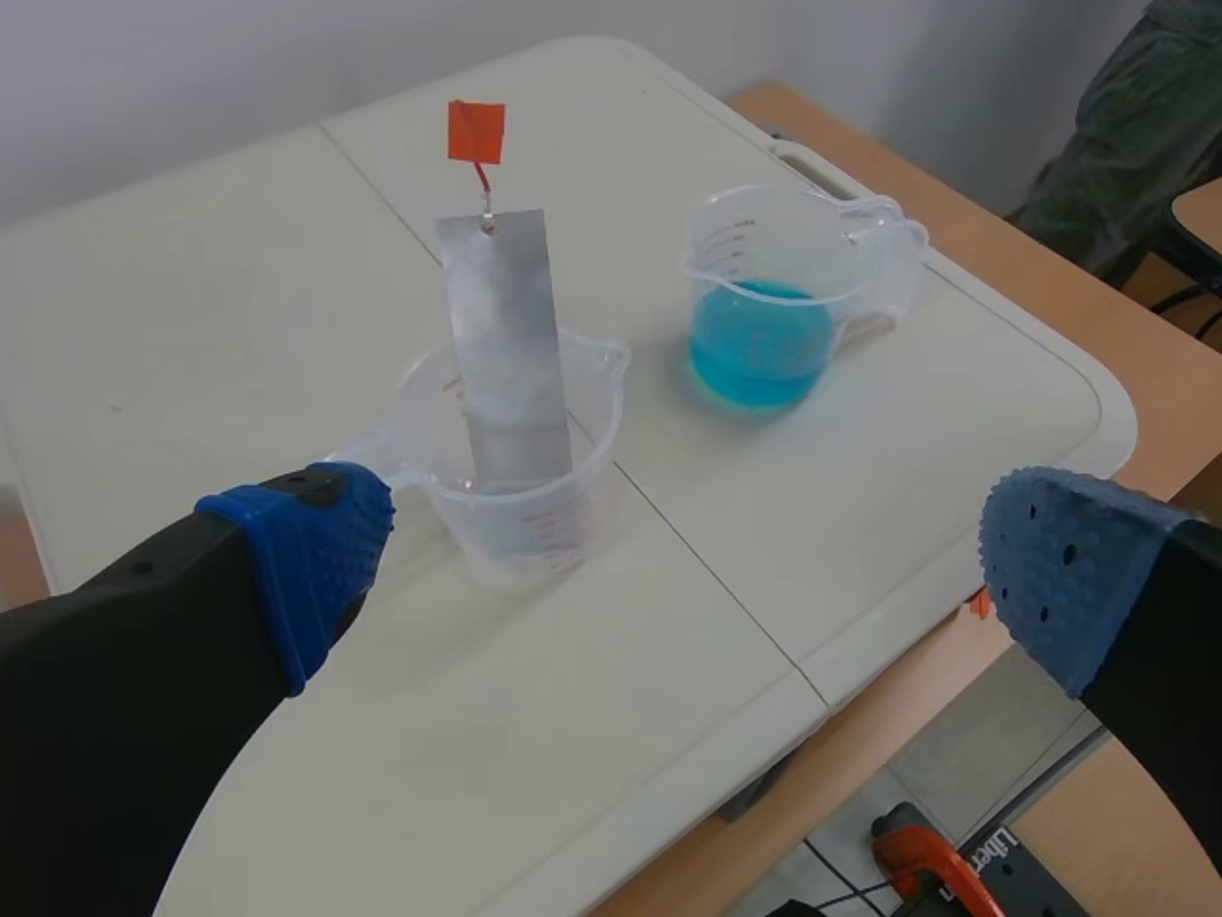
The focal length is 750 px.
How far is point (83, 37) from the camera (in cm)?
55.5
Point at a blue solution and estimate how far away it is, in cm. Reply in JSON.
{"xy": [760, 354], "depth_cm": 37.5}
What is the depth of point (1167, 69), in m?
0.93
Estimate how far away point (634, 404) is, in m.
0.41
